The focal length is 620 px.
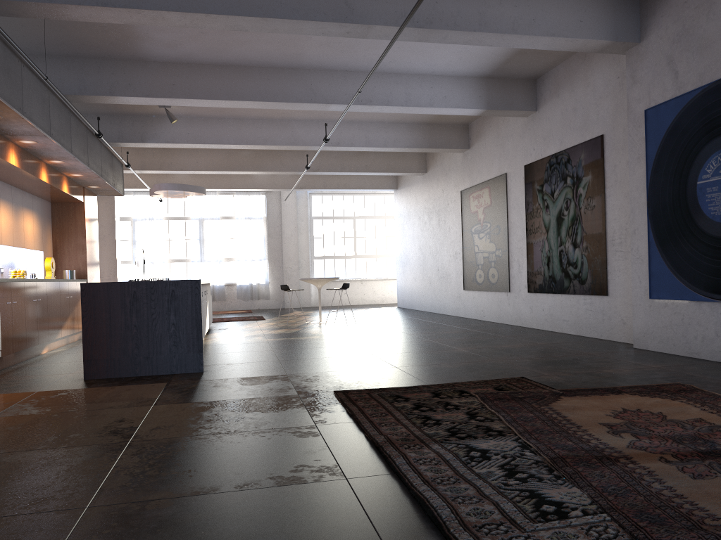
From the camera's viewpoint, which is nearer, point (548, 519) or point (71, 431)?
point (548, 519)

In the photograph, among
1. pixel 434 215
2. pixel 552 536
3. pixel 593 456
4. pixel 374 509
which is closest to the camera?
pixel 552 536

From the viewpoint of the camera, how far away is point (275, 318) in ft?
48.7

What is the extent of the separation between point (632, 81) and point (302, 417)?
219 inches

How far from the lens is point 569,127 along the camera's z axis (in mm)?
8962

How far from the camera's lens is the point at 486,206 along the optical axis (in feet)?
39.1

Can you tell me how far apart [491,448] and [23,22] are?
722 centimetres

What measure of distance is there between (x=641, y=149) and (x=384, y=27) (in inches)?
126

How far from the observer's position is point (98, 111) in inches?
428

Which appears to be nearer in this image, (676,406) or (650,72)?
(676,406)

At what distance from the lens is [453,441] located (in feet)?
11.0

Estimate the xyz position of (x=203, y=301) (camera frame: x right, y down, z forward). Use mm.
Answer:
(-2780, 279, 9463)

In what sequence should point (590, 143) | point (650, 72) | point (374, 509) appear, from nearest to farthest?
point (374, 509) → point (650, 72) → point (590, 143)

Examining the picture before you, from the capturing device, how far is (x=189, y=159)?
14153mm

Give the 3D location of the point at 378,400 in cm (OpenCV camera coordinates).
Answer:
(-6, 86, 458)

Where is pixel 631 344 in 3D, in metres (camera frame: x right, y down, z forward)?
(3.01, 0.74, 7.65)

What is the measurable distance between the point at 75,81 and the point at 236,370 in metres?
4.78

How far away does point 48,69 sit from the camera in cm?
819

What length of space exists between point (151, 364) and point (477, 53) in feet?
19.2

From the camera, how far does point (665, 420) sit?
3687mm

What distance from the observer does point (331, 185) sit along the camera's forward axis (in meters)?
17.8

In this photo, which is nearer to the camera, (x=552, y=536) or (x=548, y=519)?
(x=552, y=536)

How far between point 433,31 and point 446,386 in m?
3.74
